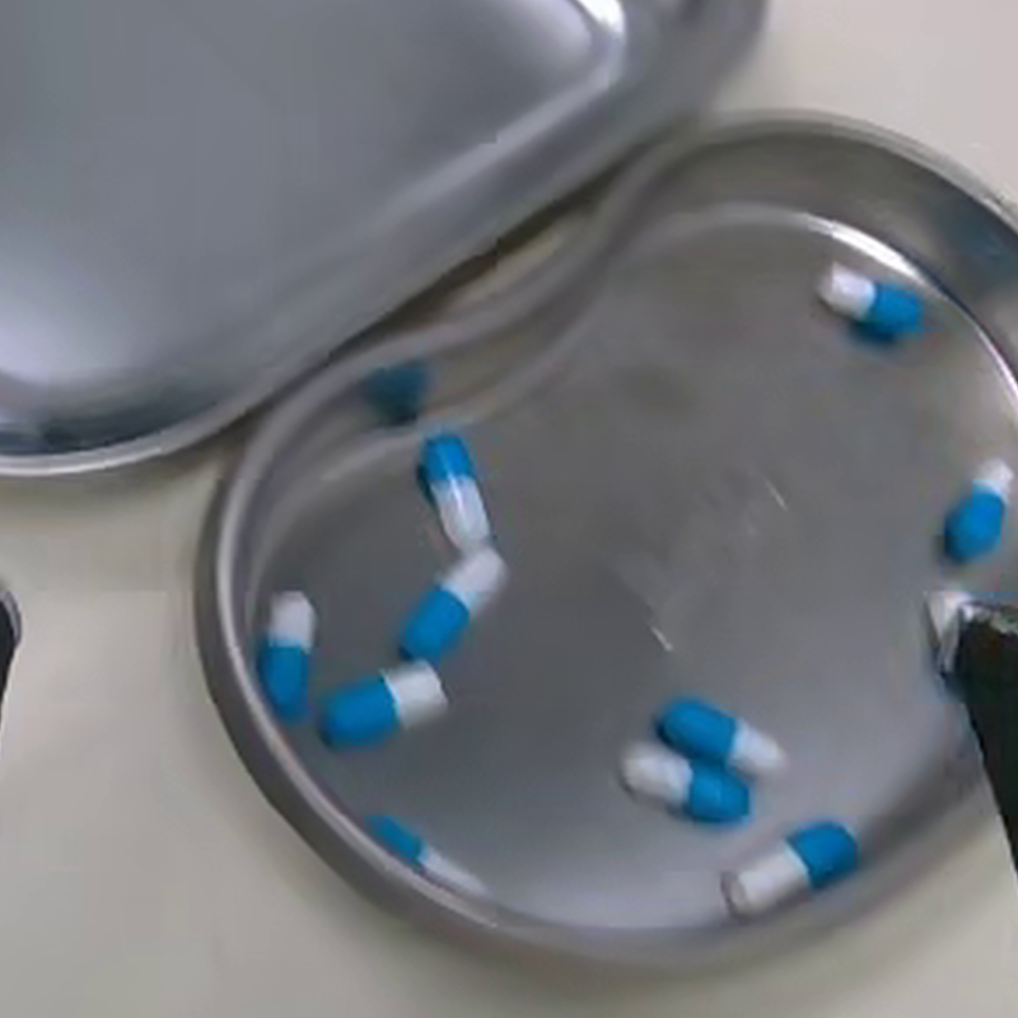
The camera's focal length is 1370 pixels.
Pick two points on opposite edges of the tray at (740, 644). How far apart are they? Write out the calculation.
Real size: about 11.0 cm
Edges: (511, 291), (892, 877)
Size in pixels = sqrt((892 - 511)^2 + (877 - 291)^2) = 699 px
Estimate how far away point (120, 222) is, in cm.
24.8
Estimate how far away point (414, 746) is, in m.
0.210
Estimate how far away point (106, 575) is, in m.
0.217
